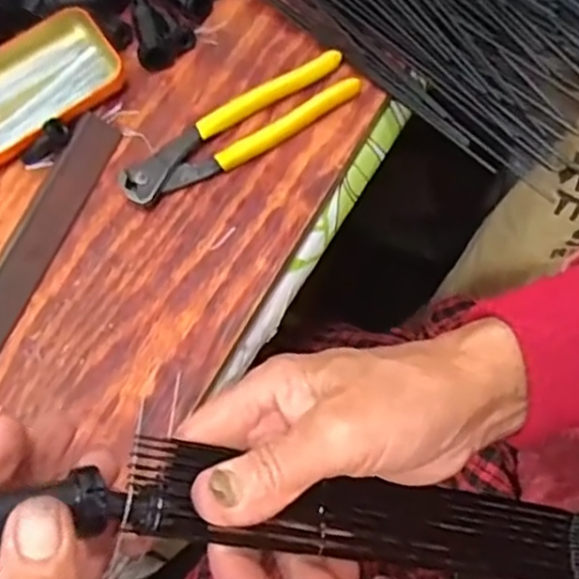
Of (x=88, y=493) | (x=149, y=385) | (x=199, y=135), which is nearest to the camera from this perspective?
(x=88, y=493)

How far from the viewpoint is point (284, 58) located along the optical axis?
494 mm

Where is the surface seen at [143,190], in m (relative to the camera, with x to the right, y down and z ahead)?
(-0.093, -0.064, 0.455)

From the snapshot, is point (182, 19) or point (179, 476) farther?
point (182, 19)

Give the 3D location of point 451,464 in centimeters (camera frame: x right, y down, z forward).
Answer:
(6.6, 7.1, 28.8)

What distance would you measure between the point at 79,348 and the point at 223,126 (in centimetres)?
16.9

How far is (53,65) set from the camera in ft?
1.689

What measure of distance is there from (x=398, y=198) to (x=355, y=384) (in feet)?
3.393

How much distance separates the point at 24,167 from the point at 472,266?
500 mm

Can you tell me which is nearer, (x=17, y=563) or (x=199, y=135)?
(x=17, y=563)

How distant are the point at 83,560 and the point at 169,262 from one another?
0.215m

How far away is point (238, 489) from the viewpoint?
0.266 metres

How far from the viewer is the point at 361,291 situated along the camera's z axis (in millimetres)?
1340

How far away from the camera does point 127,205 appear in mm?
461

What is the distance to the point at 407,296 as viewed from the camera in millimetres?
1330

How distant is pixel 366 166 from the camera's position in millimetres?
482

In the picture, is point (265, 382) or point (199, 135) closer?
point (265, 382)

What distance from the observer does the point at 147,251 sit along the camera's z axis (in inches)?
17.72

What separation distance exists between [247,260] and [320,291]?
0.906m

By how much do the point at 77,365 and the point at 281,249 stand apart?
0.464ft

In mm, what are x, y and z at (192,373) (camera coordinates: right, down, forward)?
(-57, 49, 424)

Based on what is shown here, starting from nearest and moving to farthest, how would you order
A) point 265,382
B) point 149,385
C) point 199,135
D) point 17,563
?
point 17,563, point 265,382, point 149,385, point 199,135

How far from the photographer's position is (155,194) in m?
0.458
